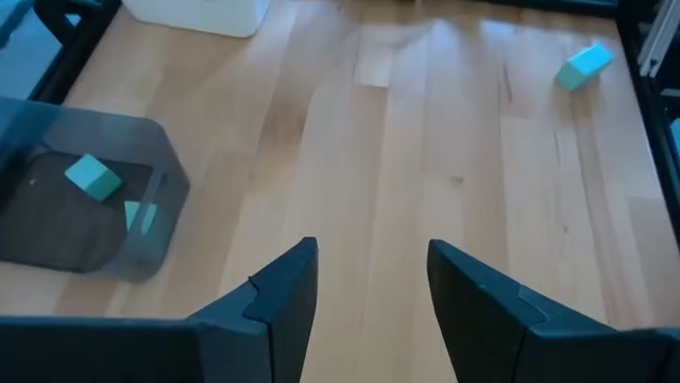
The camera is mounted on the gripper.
Width-wise, the small teal block at x=88, y=173 comes in at 30 millimetres.
Looking through the camera, the small teal block at x=88, y=173 is about 339 millimetres away.
